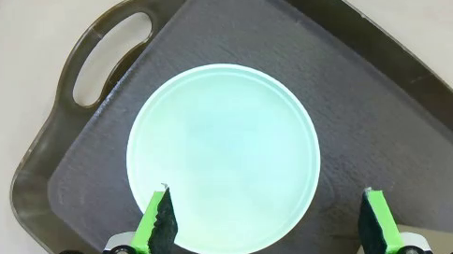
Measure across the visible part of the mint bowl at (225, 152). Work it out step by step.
Real size ≈ 11.8 cm
Edge pixels: (149, 96), (298, 222)
Apparent size = √((298 − 149)² + (222 − 96)²) = 195 px
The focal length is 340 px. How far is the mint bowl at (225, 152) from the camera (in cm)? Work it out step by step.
Distance = focal length × real size ÷ apparent size = 340 × 11.8 ÷ 195 = 20.6 cm
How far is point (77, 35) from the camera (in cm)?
24.5
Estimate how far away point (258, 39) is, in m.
0.26
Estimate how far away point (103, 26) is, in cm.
22.2
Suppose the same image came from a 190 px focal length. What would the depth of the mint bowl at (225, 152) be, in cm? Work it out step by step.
Distance = focal length × real size ÷ apparent size = 190 × 11.8 ÷ 195 = 11.5 cm
